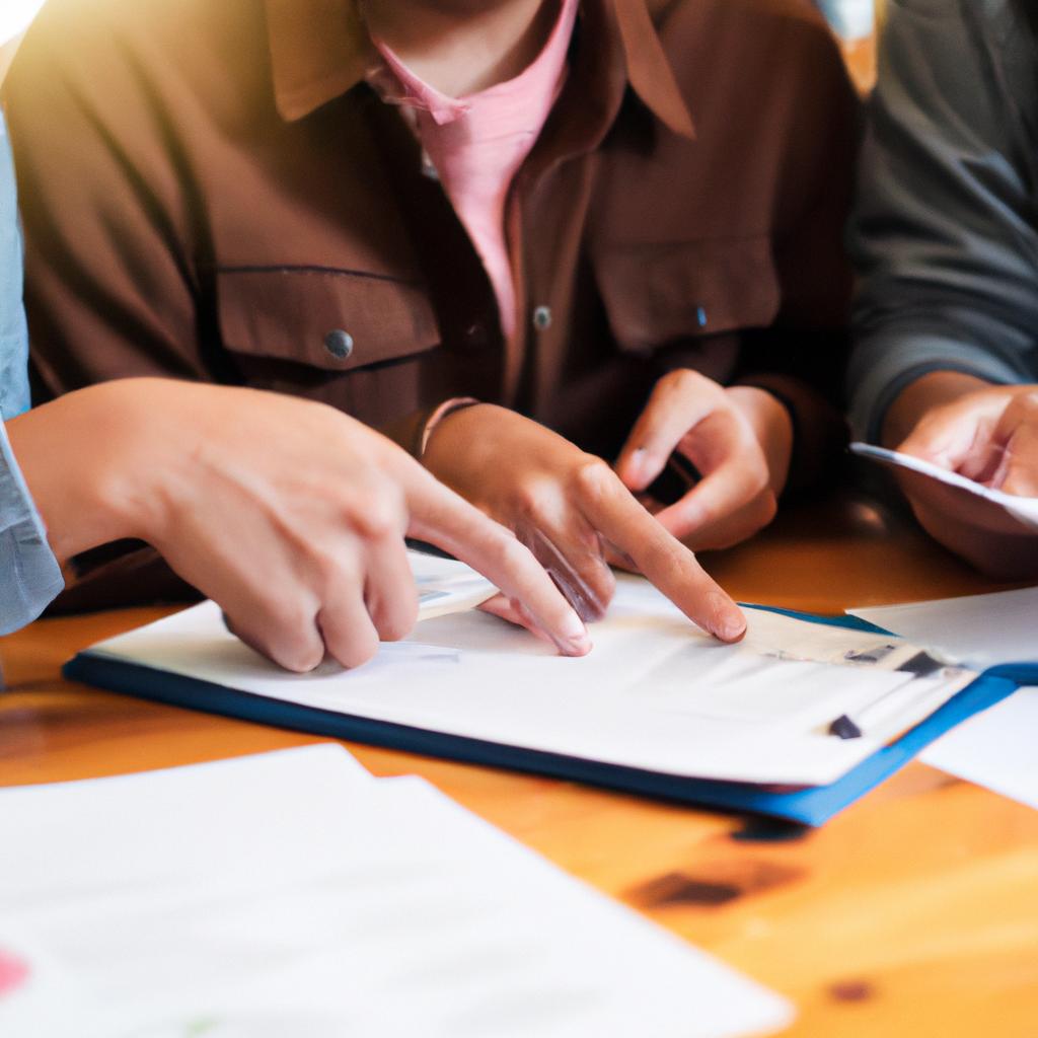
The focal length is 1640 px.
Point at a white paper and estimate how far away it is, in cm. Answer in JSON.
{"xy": [603, 687], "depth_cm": 56.0}
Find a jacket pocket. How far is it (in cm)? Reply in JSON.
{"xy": [322, 316], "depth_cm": 88.1}
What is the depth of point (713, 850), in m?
0.472
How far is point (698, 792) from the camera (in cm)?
49.3
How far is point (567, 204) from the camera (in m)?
0.941
